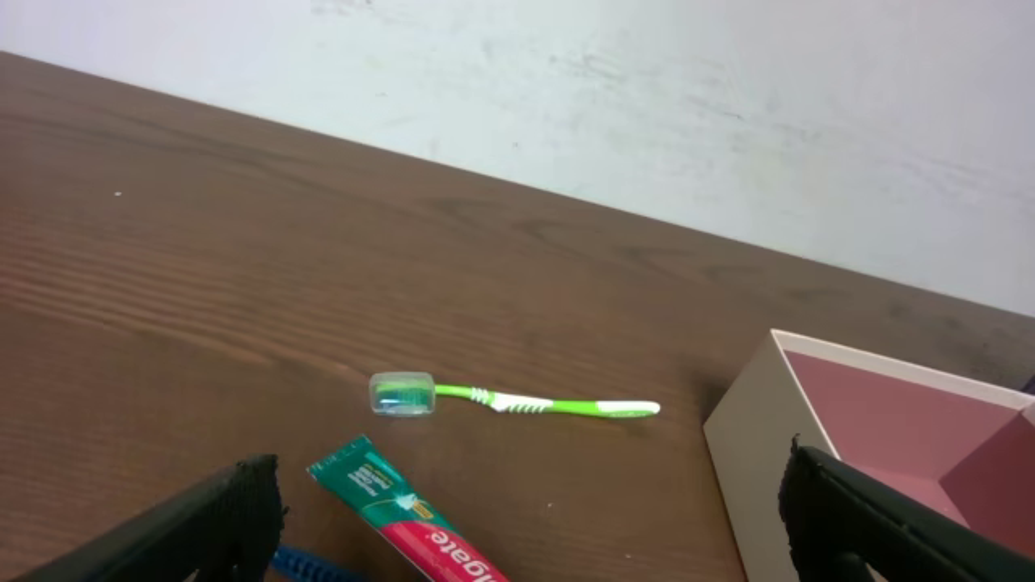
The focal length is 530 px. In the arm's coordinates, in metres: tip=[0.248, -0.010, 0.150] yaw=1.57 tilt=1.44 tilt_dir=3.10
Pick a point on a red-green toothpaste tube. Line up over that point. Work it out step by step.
Red-green toothpaste tube: at (353, 471)
Spot straight below the gripper: below the image
Error right in the image ≈ -0.040 m
Error up in the image ≈ 0.104 m
Image right, in the arm's axes = (cos(yaw), sin(yaw)) = (cos(1.57), sin(1.57)) = (0.001, 1.000)
Image up, in the arm's axes = (-sin(yaw), cos(yaw)) = (-1.000, 0.001)
Move = error right × image right + error up × image up = -0.040 × (0.001, 1.000) + 0.104 × (-1.000, 0.001) = (-0.104, -0.040) m
New position = tip + move = (0.248, -0.010) + (-0.104, -0.040) = (0.144, -0.050) m
Length of the move = √((-0.104)² + (-0.040)²) = 0.111 m
Lined up already (within 0.02 m)? 0.111 ≥ 0.02, so no
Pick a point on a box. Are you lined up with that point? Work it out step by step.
Box: at (932, 429)
Spot straight below the gripper: below the image
Error right in the image ≈ 0.319 m
Error up in the image ≈ 0.177 m
Image right, in the arm's axes = (cos(yaw), sin(yaw)) = (cos(1.57), sin(1.57)) = (0.001, 1.000)
Image up, in the arm's axes = (-sin(yaw), cos(yaw)) = (-1.000, 0.001)
Move = error right × image right + error up × image up = 0.319 × (0.001, 1.000) + 0.177 × (-1.000, 0.001) = (-0.177, 0.319) m
New position = tip + move = (0.248, -0.010) + (-0.177, 0.319) = (0.071, 0.309) m
Length of the move = √((-0.177)² + 0.319²) = 0.365 m
Lined up (within 0.02 m)? 0.365 ≥ 0.02, so no
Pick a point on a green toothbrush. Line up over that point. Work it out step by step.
Green toothbrush: at (405, 390)
Spot straight below the gripper: below the image
Error right in the image ≈ -0.026 m
Error up in the image ≈ 0.162 m
Image right, in the arm's axes = (cos(yaw), sin(yaw)) = (cos(1.57), sin(1.57)) = (0.001, 1.000)
Image up, in the arm's axes = (-sin(yaw), cos(yaw)) = (-1.000, 0.001)
Move = error right × image right + error up × image up = -0.026 × (0.001, 1.000) + 0.162 × (-1.000, 0.001) = (-0.162, -0.026) m
New position = tip + move = (0.248, -0.010) + (-0.162, -0.026) = (0.086, -0.036) m
Length of the move = √((-0.162)² + (-0.026)²) = 0.164 m
Lined up already (within 0.02 m)? 0.164 ≥ 0.02, so no
